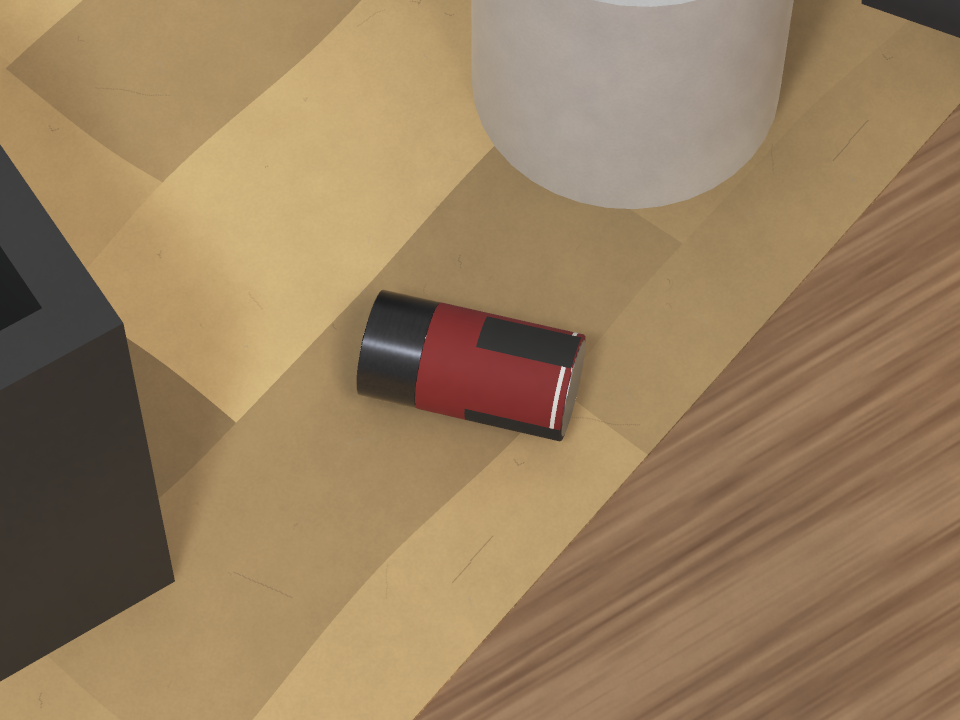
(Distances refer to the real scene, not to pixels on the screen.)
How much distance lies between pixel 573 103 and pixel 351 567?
4.81 inches

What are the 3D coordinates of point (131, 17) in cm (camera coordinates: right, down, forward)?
(-9.0, -8.9, 80.2)

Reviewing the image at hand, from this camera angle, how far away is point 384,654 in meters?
0.71

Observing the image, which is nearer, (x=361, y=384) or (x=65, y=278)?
(x=65, y=278)

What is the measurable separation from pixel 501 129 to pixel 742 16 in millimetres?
82

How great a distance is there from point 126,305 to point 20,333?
0.468ft

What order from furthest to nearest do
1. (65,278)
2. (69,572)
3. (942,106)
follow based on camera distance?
(942,106), (69,572), (65,278)

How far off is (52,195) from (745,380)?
17.9 centimetres

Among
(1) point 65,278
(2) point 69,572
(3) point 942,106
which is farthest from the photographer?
(3) point 942,106

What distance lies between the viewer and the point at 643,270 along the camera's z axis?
764 mm

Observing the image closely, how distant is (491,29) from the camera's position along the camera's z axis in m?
0.74

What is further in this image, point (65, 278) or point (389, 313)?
point (389, 313)

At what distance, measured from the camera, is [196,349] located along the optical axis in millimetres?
753

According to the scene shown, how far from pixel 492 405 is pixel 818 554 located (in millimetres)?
84

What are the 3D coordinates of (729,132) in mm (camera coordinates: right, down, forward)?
(61, -56, 758)

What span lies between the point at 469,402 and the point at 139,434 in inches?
3.86

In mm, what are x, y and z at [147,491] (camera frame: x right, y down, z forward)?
(-73, 29, 680)

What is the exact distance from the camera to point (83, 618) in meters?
0.71

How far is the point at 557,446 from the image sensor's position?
29.15 inches

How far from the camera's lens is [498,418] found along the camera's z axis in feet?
2.39

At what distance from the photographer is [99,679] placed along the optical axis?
711 millimetres

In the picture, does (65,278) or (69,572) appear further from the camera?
(69,572)

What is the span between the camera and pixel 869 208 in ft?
2.54
